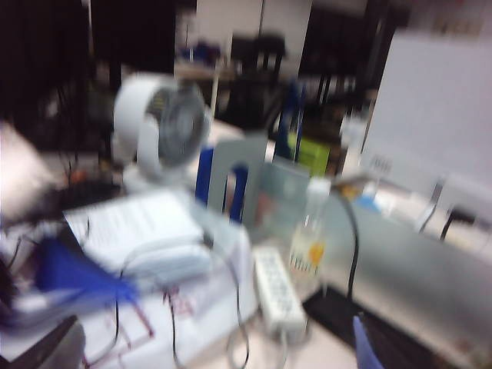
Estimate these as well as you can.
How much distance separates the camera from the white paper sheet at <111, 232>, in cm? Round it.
roughly 62 cm
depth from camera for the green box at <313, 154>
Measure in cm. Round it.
roughly 95 cm
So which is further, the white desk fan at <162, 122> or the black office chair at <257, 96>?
the black office chair
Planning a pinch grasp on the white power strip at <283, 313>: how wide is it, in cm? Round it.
roughly 6 cm
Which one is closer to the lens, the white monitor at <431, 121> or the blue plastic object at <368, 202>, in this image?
the white monitor
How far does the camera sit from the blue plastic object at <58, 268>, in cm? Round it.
roughly 26 cm
